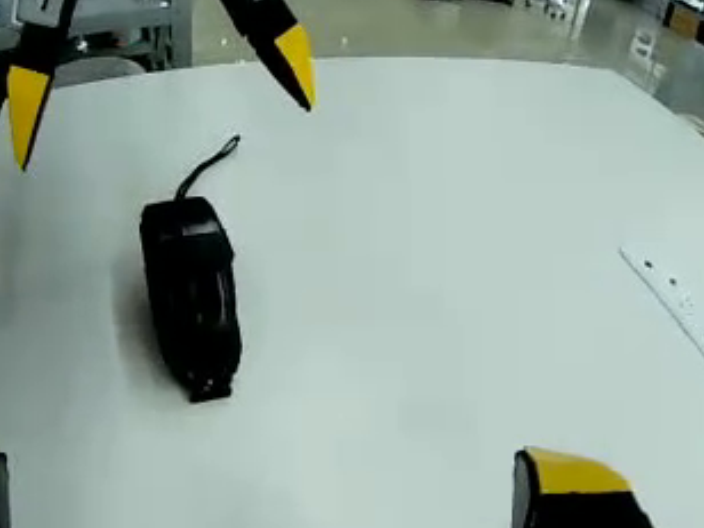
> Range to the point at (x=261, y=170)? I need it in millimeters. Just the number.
423
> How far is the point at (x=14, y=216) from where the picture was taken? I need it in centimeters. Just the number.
32.7
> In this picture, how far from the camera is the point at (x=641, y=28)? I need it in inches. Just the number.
174.2
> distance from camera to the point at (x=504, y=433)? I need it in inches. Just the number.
10.9
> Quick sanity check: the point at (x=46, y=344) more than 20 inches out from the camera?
no
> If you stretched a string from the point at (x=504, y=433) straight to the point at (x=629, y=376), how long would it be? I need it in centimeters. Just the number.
13.1
